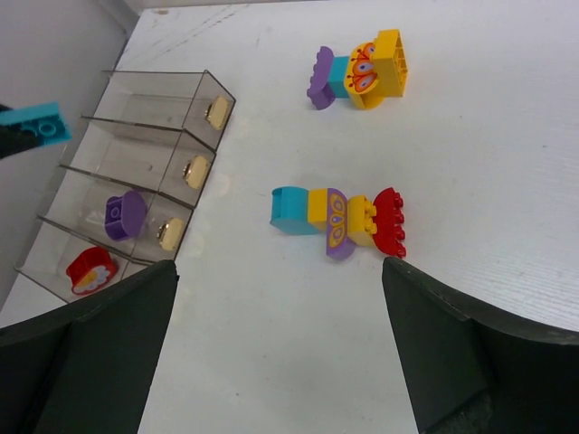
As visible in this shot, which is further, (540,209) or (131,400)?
(540,209)

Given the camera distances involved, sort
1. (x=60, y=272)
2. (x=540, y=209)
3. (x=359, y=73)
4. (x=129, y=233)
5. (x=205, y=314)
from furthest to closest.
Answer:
1. (x=60, y=272)
2. (x=129, y=233)
3. (x=205, y=314)
4. (x=359, y=73)
5. (x=540, y=209)

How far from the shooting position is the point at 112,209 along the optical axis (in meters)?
0.467

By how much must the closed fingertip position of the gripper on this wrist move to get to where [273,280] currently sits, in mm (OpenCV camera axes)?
(-14, 46, 233)

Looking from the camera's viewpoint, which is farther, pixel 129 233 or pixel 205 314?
pixel 129 233

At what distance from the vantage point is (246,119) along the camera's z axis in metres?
0.463

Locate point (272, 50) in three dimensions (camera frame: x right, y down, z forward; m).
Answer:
(-0.025, -0.228, 0.478)

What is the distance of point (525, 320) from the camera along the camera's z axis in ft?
0.266

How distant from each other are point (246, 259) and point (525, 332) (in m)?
0.348

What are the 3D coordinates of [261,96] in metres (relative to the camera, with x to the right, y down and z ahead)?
(-0.038, -0.160, 0.463)

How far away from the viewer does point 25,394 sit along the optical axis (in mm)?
65

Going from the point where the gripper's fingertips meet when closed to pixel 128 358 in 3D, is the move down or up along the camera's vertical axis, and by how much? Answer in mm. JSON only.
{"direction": "down", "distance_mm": 22}

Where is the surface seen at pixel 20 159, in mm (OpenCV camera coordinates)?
(-478, -106, 623)

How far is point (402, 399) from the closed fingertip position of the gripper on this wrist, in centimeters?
22.5

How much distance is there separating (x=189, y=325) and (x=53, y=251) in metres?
0.298

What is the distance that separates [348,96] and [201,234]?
24.0 cm

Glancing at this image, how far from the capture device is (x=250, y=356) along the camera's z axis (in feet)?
1.215

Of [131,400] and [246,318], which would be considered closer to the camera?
[131,400]

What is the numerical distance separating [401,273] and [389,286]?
0.054 ft

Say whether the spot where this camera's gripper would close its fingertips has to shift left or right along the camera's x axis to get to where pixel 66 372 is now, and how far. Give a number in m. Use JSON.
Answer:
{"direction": "left", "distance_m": 0.043}

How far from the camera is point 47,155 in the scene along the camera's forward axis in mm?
661

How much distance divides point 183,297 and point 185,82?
0.279m

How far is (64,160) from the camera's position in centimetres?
60.0

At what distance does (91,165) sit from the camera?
56.7cm

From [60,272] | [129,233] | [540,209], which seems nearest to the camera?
[540,209]

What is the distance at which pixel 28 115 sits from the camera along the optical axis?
1.008ft

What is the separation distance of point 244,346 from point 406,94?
317 millimetres
